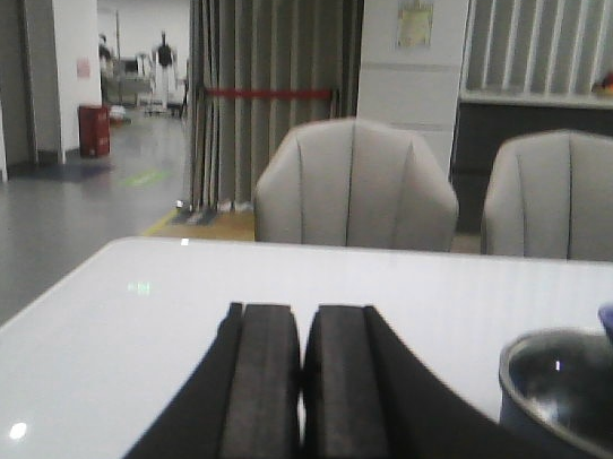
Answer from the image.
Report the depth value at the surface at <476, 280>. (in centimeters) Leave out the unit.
80.5
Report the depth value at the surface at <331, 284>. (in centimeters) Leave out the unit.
76.5
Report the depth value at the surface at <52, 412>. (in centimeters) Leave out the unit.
46.2
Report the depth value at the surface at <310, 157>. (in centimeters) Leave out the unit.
132.8
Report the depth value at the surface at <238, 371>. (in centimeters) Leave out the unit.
8.9
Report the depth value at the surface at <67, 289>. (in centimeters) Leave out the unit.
70.3
